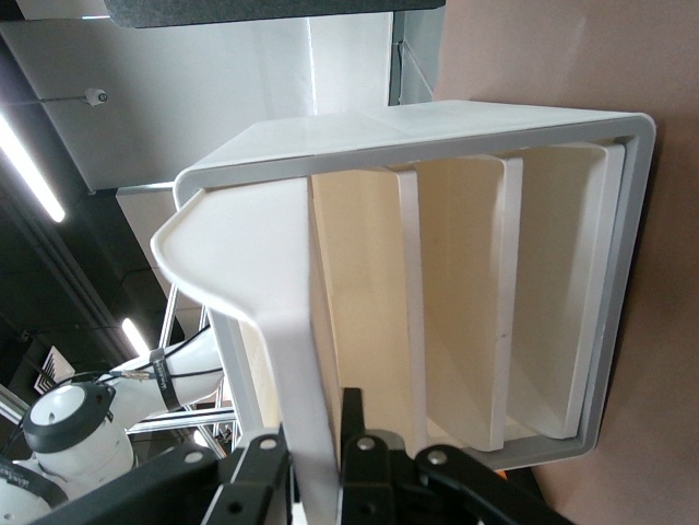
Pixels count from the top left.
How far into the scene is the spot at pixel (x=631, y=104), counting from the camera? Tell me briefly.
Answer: Estimated at 28.5 centimeters.
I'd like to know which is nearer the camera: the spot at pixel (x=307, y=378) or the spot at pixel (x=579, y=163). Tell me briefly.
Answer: Going with the spot at pixel (x=307, y=378).
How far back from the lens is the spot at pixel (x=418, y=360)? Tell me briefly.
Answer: 31.5 centimeters or so.
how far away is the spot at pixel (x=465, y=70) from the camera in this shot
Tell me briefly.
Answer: 56.5 centimeters from the camera.
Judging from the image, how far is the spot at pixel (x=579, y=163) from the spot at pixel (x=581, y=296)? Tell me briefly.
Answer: Just about 9.8 centimeters.
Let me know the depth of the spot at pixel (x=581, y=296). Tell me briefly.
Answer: Maybe 31.7 centimeters.
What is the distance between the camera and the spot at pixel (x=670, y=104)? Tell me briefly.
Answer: Around 25.5 centimeters.
